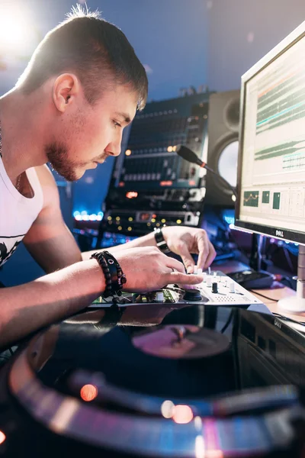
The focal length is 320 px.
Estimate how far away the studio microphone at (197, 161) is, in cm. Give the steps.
Opposite edges: (176, 146), (236, 191)
Real span across the view: about 25.7 cm
Span in pixels = sqrt((236 - 176)^2 + (191 - 146)^2) = 75 px
Distance = focal length * real span / span in pixels = 320 * 25.7 / 75 = 109.7 cm
